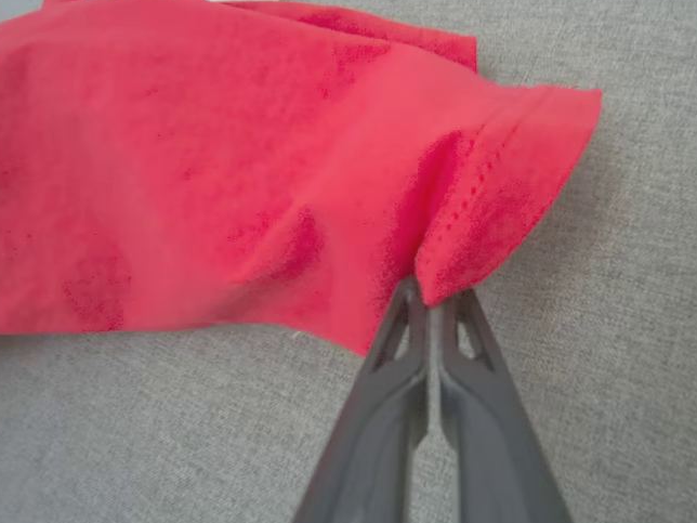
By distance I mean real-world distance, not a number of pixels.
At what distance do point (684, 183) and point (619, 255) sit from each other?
1.02 inches

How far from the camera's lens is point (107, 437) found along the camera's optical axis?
18.4cm

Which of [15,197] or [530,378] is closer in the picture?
[530,378]

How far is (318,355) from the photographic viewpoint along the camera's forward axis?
154mm

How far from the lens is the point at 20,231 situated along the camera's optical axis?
0.616 ft

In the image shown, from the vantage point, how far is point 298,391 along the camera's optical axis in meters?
0.153

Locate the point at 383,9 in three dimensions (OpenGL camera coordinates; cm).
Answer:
(1.4, 10.1, -21.4)

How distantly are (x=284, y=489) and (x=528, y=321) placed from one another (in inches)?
3.08

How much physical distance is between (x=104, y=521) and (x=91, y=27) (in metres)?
0.146

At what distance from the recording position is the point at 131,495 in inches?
6.63

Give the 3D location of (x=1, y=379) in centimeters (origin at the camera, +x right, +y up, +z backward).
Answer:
(-13.2, -4.6, -22.7)

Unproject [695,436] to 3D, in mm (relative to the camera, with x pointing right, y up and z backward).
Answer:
(73, -37, -99)

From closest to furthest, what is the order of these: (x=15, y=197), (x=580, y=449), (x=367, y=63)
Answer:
(x=580, y=449) < (x=367, y=63) < (x=15, y=197)

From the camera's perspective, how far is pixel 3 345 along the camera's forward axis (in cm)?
23.5

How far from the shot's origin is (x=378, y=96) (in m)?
0.134

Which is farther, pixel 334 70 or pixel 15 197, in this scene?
pixel 15 197

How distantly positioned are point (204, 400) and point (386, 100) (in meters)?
0.104

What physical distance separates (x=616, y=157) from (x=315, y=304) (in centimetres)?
9.1

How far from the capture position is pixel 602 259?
0.410 ft

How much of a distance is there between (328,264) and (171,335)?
0.266 feet

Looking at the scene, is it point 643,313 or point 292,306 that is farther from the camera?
point 292,306

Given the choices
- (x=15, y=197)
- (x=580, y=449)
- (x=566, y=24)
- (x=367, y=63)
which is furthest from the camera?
(x=15, y=197)

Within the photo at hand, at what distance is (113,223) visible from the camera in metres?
0.174
